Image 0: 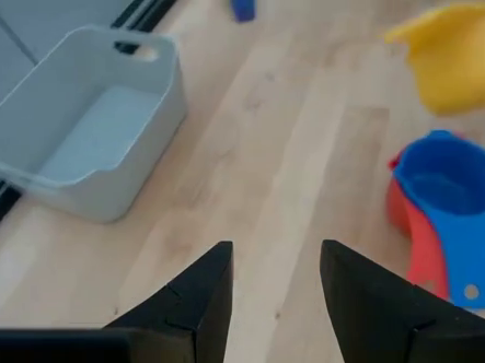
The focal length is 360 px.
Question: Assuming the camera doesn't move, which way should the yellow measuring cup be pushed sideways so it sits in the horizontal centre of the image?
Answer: left

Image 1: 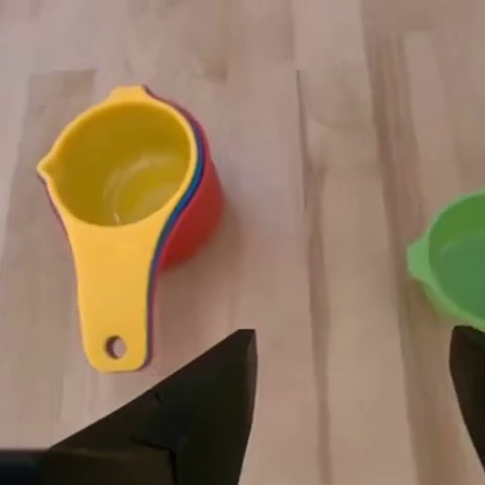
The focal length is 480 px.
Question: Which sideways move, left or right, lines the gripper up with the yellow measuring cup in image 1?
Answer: left

